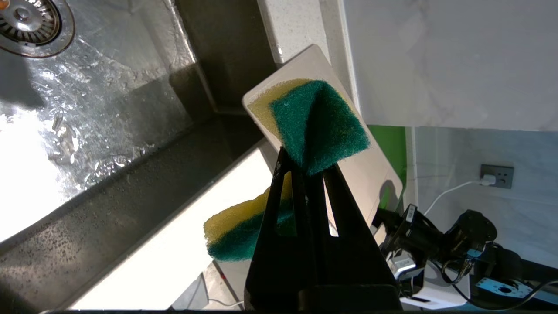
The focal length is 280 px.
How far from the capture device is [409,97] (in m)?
0.589

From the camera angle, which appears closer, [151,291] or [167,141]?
[151,291]

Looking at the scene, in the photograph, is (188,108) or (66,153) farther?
(188,108)

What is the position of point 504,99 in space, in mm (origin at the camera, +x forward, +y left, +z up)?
(498, -397, 110)

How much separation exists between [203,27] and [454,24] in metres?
0.448

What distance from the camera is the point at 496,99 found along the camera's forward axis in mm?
505

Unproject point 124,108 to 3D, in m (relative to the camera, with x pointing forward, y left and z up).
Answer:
(0.509, 0.276, 0.095)

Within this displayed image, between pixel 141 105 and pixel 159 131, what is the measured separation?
0.190 feet

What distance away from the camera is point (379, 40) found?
55.7 cm

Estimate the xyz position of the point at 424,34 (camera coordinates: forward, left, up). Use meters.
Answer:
(0.511, -0.264, 0.230)

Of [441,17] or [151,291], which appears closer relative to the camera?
[151,291]

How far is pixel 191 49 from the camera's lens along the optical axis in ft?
1.925

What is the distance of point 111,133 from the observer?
49.6cm

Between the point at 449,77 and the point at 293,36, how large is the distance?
0.301 meters

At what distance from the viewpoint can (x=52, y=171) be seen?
438 millimetres

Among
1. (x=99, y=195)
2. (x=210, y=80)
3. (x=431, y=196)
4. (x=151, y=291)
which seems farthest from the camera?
(x=431, y=196)

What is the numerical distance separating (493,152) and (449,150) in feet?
0.410

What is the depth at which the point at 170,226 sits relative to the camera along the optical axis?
359 millimetres

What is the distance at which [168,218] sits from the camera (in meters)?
0.364

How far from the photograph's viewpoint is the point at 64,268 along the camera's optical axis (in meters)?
0.338

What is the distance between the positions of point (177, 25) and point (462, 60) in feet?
1.767

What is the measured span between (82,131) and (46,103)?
0.200 ft

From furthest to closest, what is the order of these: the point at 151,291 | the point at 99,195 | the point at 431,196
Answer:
the point at 431,196, the point at 99,195, the point at 151,291
